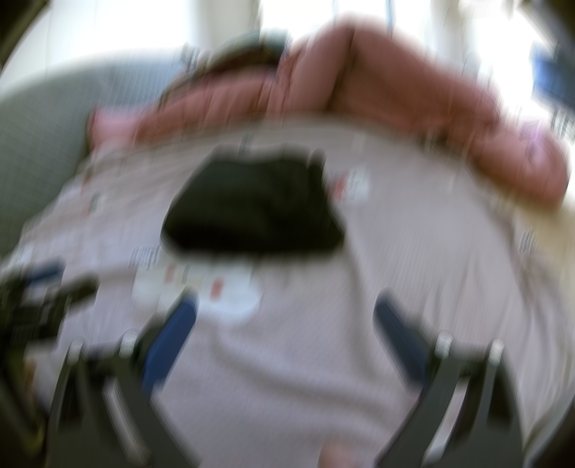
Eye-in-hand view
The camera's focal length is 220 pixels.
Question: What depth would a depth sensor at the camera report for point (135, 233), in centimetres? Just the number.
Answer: 29.3

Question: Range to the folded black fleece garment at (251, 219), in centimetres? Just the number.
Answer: 22.0

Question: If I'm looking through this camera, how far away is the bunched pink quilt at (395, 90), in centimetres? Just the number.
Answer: 42.1

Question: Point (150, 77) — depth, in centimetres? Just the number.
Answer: 91.2

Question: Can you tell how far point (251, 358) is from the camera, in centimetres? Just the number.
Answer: 14.1

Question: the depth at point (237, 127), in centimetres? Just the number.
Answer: 58.3

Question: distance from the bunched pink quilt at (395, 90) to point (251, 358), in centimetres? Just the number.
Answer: 62.1

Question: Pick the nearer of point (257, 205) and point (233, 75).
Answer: point (257, 205)

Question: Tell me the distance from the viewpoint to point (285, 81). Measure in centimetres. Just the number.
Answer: 53.5

